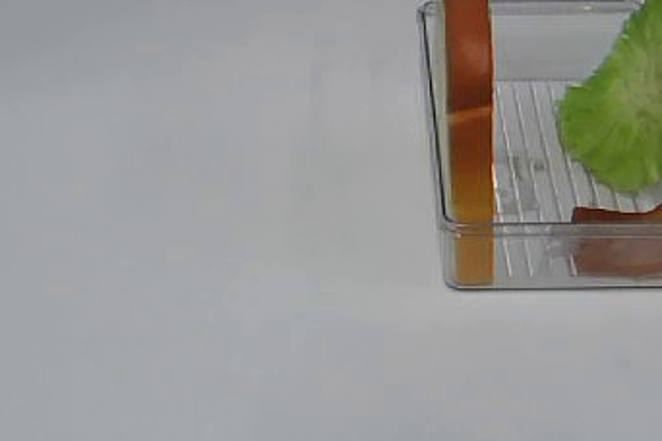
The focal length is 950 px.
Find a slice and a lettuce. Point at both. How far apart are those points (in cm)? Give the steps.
Slice: at (467, 97), depth ≈ 40.8 cm
Lettuce: at (622, 118), depth ≈ 54.4 cm
Gap in the image plane ≈ 10.2 cm
Depth gap = 54.4 − 40.8 = 13.6 cm
Total distance = √(gap in the image plane² + depth gap²) = √(10.2² + 13.6²) = 17.0 cm
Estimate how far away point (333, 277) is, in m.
0.484
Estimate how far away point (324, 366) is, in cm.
44.7
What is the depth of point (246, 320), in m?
0.465
